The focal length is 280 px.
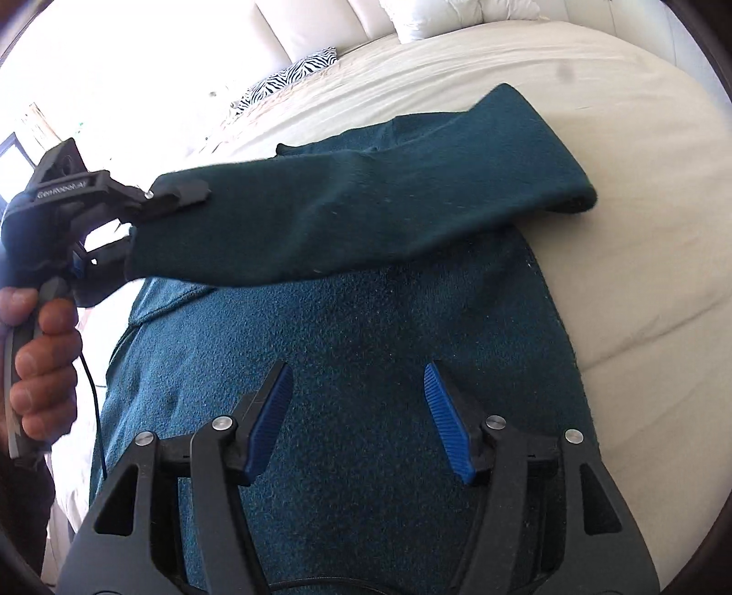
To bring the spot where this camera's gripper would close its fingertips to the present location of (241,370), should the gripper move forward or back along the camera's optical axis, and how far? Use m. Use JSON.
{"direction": "forward", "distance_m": 0.041}

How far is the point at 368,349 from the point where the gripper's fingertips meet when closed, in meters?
0.01

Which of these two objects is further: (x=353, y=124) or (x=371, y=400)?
(x=353, y=124)

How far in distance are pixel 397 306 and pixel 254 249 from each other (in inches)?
3.35

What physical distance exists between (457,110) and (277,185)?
22.4 cm

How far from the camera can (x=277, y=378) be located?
104 millimetres

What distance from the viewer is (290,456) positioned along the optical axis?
121 mm

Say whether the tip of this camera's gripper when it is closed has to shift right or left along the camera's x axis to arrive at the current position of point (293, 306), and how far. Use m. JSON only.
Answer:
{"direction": "left", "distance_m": 0.044}

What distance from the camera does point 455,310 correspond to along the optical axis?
0.13 meters

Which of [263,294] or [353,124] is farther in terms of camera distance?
[353,124]

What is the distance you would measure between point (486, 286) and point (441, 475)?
8.8 cm

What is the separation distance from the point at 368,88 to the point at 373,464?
1.864 feet

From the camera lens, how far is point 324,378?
13.9 centimetres

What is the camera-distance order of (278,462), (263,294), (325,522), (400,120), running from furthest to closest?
(400,120) > (263,294) > (278,462) > (325,522)

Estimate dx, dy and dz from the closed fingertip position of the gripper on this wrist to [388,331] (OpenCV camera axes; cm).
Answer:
(1.3, -1.8, 0.9)

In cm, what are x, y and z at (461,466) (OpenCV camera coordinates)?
(2.9, 5.0, 6.7)

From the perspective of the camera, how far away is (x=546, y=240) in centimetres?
12.9

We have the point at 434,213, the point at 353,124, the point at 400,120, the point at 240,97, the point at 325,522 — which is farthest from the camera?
the point at 240,97

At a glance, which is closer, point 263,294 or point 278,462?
point 278,462

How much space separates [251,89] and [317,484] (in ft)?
5.79

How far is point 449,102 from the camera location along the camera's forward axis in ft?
0.88

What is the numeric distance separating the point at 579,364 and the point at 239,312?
217mm

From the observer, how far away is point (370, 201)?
0.15 metres

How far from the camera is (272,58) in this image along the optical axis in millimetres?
1177

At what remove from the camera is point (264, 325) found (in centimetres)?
18.1

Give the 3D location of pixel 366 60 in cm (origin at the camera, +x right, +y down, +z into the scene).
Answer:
(2.0, -81.6, 73.7)

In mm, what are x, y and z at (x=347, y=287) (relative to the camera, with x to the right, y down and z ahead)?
(-7, -4, 167)
